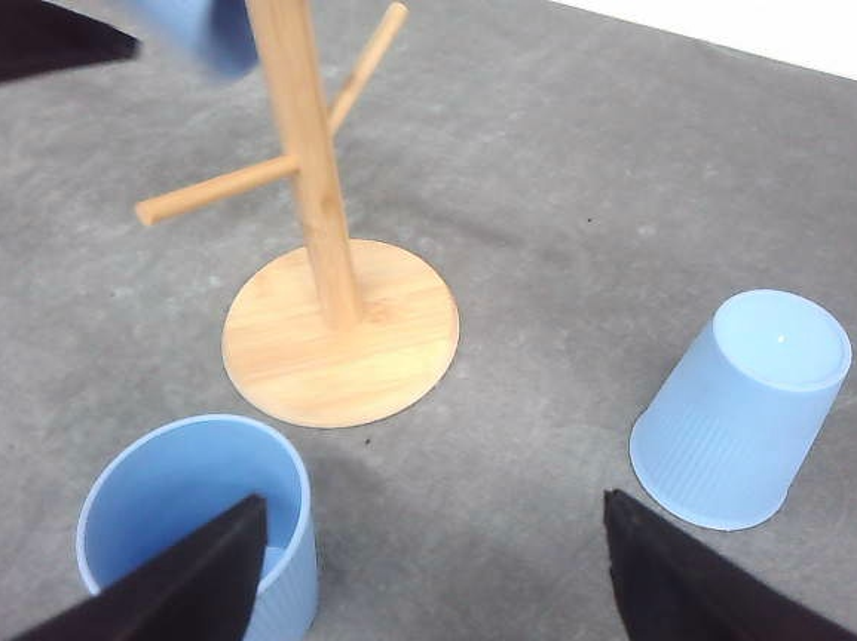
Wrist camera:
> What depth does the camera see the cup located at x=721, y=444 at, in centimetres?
31.1cm.
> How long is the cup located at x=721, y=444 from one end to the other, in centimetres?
12.6cm.
